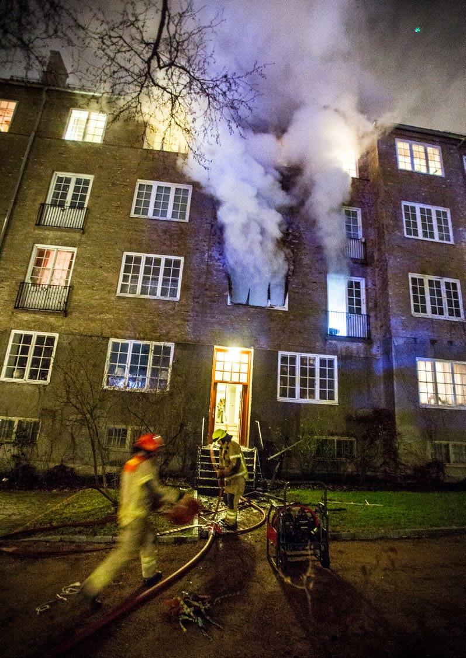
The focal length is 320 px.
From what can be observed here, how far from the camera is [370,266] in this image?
14.3 meters

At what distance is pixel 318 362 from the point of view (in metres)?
12.8

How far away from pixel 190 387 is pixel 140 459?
7616mm

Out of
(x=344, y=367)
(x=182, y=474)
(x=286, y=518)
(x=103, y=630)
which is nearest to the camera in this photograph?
(x=103, y=630)

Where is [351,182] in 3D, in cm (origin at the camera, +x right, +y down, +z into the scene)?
(559, -693, 1512)

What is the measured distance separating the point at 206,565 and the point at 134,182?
14.0m

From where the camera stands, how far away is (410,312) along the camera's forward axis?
520 inches

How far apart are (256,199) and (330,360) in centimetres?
723

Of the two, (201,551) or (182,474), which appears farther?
(182,474)

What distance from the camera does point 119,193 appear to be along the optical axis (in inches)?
541

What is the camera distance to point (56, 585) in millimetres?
4250

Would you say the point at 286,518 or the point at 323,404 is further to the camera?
the point at 323,404

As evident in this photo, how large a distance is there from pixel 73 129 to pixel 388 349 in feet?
55.2

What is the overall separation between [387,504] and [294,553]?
493cm

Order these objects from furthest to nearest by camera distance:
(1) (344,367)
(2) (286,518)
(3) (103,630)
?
(1) (344,367), (2) (286,518), (3) (103,630)

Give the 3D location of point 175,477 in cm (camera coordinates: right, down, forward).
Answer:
(-194, 504, 1084)

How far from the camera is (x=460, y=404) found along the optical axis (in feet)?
41.5

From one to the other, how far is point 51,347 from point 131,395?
3548 millimetres

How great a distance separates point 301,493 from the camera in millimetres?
9328

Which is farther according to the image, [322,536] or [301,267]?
[301,267]

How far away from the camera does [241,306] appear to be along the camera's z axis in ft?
42.2

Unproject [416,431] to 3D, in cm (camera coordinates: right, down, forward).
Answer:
(685, 384, 1196)

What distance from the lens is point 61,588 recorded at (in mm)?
4191
